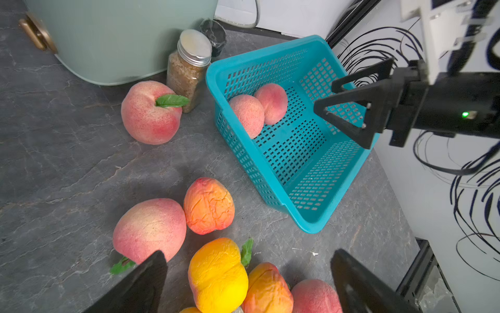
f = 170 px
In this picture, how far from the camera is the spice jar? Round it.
Roughly 23 cm.
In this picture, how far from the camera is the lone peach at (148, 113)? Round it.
Roughly 22 cm.
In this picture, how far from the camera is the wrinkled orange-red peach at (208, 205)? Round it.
Roughly 22 cm.
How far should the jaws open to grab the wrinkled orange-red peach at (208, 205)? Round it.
About 6 cm across.
